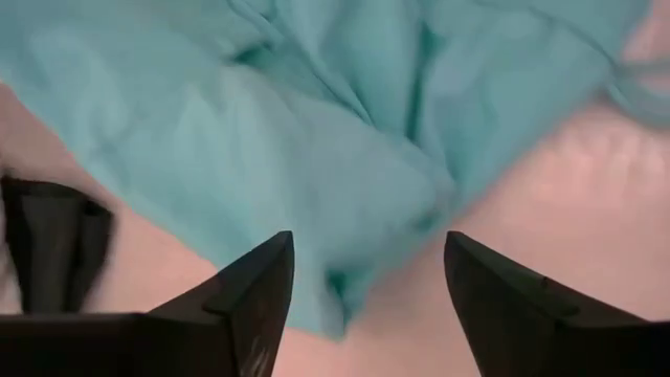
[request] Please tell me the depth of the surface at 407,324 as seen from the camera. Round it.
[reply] Around 22cm.
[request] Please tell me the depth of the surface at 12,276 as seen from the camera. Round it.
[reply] Around 31cm.
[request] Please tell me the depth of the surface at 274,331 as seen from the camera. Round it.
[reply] Around 9cm.
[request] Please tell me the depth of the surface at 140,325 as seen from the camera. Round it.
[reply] Around 4cm.
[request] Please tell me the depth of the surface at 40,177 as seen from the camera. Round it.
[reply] Around 36cm.
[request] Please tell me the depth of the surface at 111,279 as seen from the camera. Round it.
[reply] Around 32cm.
